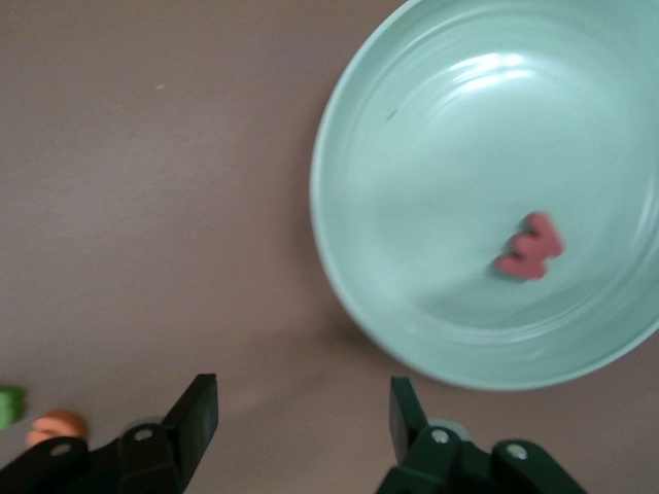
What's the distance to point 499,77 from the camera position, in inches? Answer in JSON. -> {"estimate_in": 7.7}
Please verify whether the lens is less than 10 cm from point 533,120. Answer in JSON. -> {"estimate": false}
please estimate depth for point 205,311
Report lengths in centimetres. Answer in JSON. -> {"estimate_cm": 21.8}
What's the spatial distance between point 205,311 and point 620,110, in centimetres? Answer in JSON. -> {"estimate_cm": 23.8}
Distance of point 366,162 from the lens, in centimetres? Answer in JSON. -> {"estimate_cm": 19.9}
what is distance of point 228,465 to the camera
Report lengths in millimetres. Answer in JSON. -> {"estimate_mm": 234}
